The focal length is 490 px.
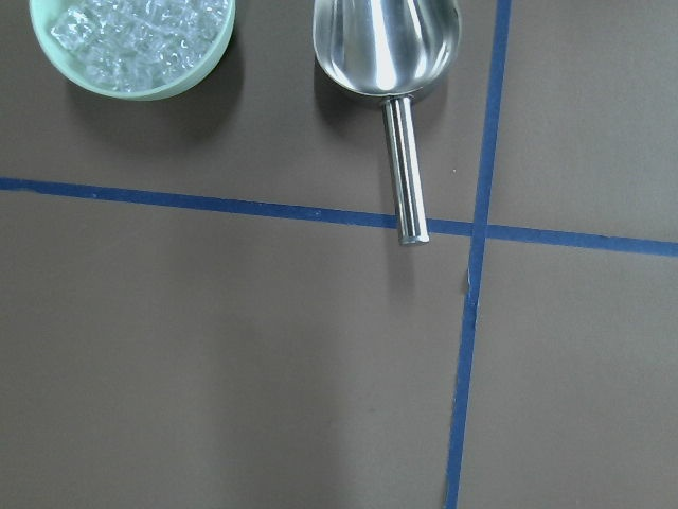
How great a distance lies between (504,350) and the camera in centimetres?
35.3

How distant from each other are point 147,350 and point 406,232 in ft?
0.702

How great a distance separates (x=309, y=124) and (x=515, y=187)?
0.514 feet

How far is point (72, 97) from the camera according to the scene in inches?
14.68

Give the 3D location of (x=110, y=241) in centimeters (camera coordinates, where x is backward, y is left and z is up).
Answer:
(-37.0, 17.3, 0.9)

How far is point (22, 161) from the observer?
0.374 meters

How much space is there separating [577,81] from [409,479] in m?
0.313

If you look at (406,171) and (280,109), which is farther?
(280,109)

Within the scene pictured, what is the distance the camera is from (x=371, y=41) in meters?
0.335

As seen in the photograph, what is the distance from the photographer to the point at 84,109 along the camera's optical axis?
0.372 metres

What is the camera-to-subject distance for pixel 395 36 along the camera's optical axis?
335 millimetres

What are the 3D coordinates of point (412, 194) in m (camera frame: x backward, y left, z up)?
(-0.305, -0.045, 0.036)

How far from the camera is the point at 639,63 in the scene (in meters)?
0.351

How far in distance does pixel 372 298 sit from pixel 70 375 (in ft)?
0.773

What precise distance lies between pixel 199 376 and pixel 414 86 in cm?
25.8

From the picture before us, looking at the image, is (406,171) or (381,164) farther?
(381,164)

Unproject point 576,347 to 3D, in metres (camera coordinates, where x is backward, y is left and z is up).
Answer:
(-0.351, -0.169, -0.068)

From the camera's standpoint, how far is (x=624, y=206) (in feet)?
1.148

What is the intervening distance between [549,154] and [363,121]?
136 mm

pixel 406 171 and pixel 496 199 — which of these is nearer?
pixel 406 171

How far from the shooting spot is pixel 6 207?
374mm
